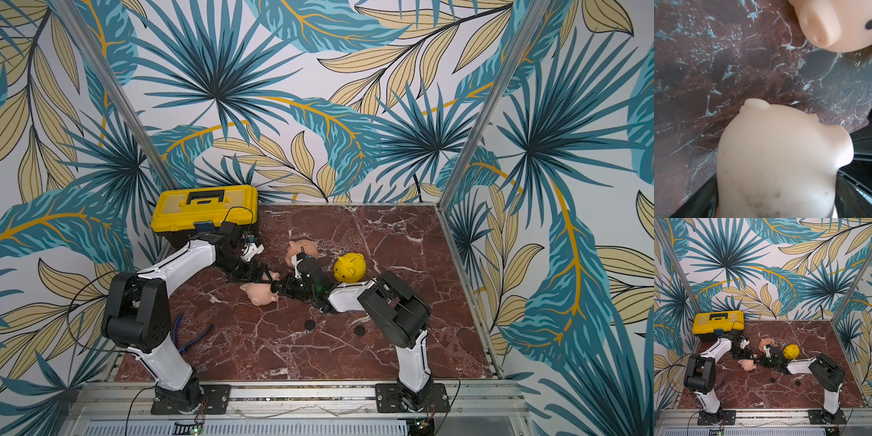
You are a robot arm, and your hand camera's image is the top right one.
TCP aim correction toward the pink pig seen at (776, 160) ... 0.1 cm right, then 3.1 cm up.
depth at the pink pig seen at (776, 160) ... 7.1 cm.
